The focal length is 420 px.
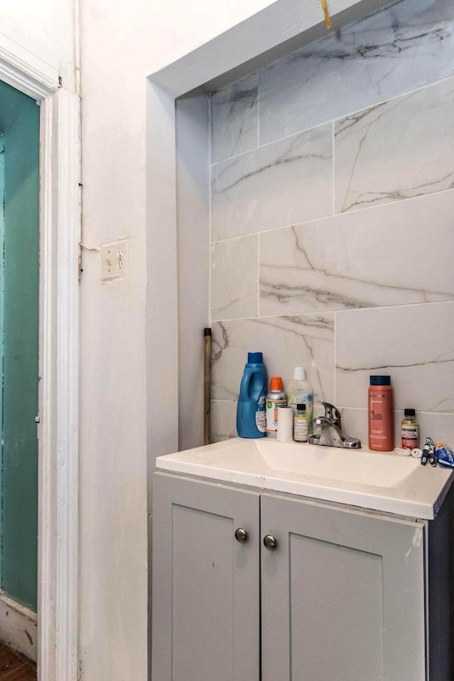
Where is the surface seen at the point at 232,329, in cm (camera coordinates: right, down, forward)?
(2, -3, 145)

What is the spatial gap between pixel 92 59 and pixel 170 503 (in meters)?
1.33

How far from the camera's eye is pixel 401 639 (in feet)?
2.21

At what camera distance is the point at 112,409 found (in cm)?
123

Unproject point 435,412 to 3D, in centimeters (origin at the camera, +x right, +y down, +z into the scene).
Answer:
(52, 18, 104)

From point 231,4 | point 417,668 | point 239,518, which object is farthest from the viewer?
point 231,4

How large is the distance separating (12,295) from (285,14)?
1259mm

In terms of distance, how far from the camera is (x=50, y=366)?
129 cm

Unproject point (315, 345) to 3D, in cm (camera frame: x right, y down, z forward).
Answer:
(26, 2, 126)

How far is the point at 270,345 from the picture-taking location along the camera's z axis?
1.36 meters

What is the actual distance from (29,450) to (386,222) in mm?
1394

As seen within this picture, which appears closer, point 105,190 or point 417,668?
point 417,668

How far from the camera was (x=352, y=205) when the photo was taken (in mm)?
1202

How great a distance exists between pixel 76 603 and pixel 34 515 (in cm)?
36

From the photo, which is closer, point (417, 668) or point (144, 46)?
point (417, 668)

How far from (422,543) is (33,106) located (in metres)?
1.77

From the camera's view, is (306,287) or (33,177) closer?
(306,287)

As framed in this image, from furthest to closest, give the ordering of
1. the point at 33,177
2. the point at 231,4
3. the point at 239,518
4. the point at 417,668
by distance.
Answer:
the point at 33,177 → the point at 231,4 → the point at 239,518 → the point at 417,668

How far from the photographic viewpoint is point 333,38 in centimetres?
127

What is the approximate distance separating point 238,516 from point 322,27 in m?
1.35

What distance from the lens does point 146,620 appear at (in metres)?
1.12

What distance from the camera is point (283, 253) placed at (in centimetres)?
133

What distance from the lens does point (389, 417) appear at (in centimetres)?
108
